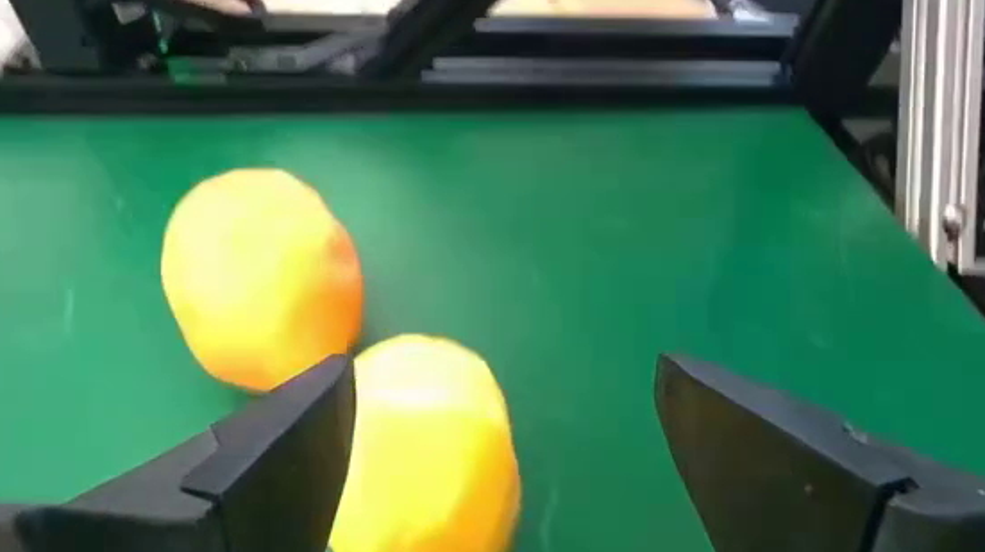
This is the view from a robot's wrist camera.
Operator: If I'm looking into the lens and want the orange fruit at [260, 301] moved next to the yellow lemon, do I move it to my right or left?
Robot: Left.
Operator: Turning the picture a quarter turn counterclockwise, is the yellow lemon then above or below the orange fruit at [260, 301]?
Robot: Above.
